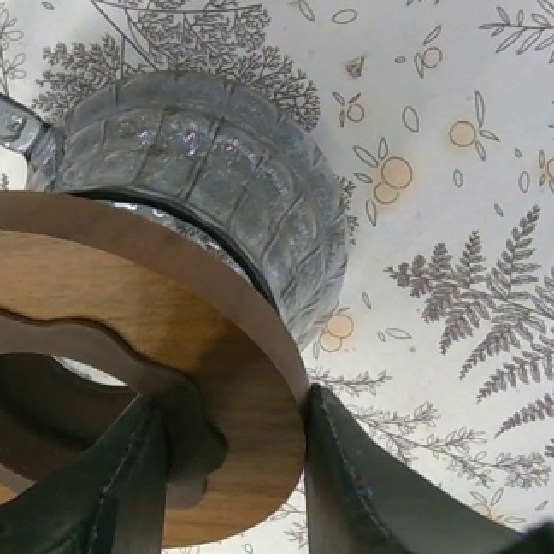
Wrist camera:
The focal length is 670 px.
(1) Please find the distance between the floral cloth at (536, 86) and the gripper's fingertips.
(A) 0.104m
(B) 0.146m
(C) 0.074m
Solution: B
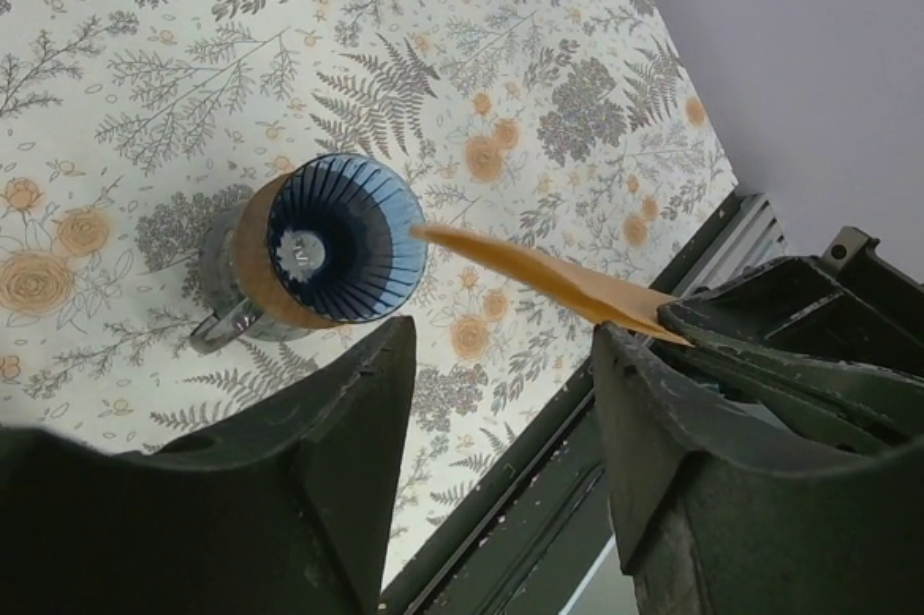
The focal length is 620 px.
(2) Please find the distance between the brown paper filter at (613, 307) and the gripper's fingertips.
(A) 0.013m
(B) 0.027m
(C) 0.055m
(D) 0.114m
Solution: C
